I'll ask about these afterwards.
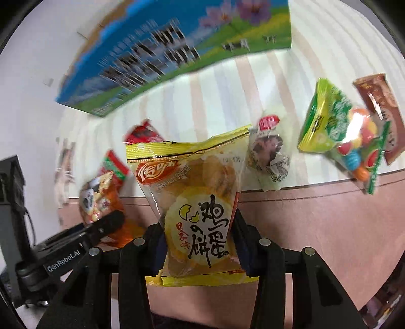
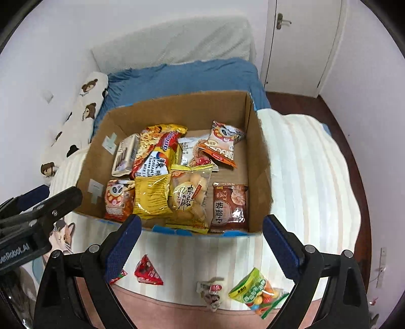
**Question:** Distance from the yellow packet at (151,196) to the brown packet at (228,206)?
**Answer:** 14.4 cm

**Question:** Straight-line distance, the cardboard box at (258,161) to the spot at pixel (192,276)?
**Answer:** 23.4 cm

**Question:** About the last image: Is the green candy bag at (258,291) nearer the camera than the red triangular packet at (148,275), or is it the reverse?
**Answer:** the green candy bag

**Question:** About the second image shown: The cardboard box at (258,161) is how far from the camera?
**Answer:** 23.1 cm

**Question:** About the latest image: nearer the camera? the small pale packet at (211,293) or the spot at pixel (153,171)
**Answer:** the small pale packet at (211,293)

